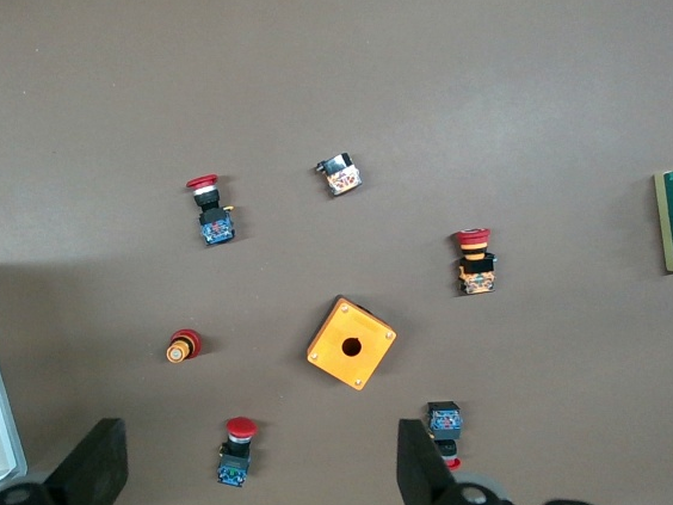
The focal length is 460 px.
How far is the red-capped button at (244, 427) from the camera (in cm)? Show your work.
Physical size ≈ 3.7 cm
Endpoints: (227, 427), (257, 427)
Size in the image = 257 − 227 = 30 px
Distance = focal length × physical size / size in the image = 460 × 3.7 / 30 = 56.7 cm
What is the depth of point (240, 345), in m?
0.580
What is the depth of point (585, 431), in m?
0.589
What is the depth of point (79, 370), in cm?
58.6
